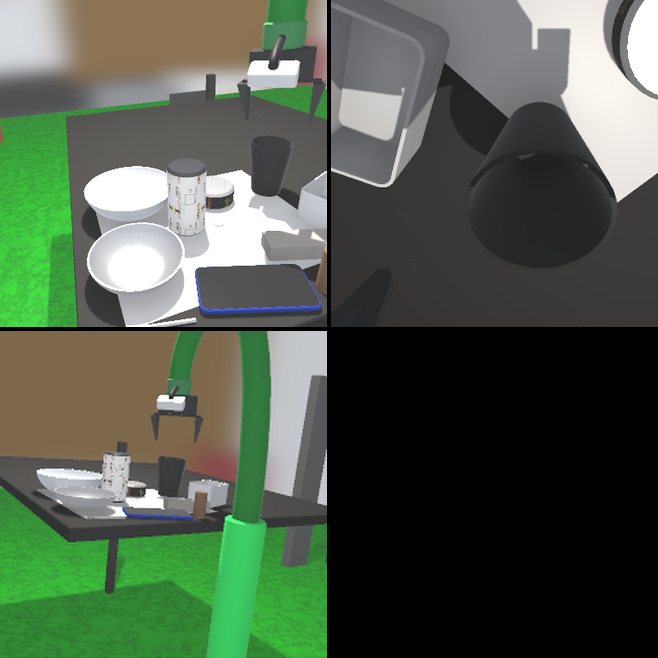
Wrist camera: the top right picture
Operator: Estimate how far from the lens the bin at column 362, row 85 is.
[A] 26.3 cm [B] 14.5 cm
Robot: A
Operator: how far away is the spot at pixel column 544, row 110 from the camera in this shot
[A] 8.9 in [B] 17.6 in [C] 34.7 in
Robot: A
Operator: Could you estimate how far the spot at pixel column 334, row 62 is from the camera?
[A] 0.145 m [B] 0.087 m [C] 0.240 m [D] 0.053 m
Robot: C
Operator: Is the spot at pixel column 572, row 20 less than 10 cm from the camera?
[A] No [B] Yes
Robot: A
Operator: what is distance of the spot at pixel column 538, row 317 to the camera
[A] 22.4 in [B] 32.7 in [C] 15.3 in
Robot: C
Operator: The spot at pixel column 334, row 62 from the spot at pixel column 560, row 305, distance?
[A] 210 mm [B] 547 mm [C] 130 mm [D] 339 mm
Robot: D
